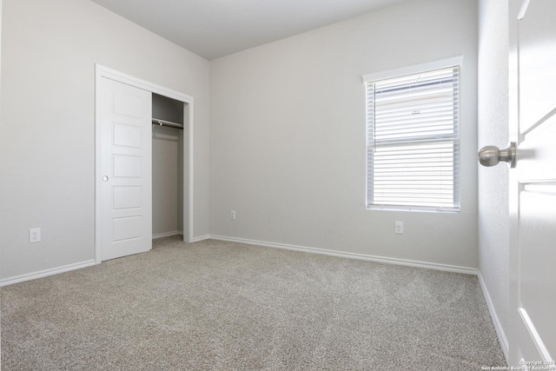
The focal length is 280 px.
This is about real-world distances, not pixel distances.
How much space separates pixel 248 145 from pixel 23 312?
9.37 ft

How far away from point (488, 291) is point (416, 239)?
95 centimetres

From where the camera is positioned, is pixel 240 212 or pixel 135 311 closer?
pixel 135 311

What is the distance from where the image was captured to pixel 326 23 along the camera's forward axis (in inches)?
131

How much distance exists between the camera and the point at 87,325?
165 cm

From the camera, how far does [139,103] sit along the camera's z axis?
346 cm

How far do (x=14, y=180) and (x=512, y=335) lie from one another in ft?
11.0

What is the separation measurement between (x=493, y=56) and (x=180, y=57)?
3646 mm

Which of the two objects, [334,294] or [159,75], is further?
[159,75]

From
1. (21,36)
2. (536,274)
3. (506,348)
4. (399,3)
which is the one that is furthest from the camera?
(399,3)

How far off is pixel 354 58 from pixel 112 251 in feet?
11.5

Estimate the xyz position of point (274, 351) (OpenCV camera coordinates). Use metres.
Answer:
(-0.02, 0.83, 1.40)

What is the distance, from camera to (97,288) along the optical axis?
2.24 meters

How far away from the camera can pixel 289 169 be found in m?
3.65

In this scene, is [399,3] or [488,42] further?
[399,3]

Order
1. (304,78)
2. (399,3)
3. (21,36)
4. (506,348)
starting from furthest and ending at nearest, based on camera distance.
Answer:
1. (304,78)
2. (399,3)
3. (21,36)
4. (506,348)

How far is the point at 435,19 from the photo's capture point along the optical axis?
2770 millimetres

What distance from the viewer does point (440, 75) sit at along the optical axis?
2.81 m

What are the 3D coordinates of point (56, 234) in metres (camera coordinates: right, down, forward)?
(-2.12, 0.47, 2.70)

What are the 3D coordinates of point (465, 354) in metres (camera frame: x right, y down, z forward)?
(0.91, 0.83, 1.37)

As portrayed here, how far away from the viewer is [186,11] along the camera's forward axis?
10.4 feet

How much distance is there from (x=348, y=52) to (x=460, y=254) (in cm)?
243

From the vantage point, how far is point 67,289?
7.32 feet
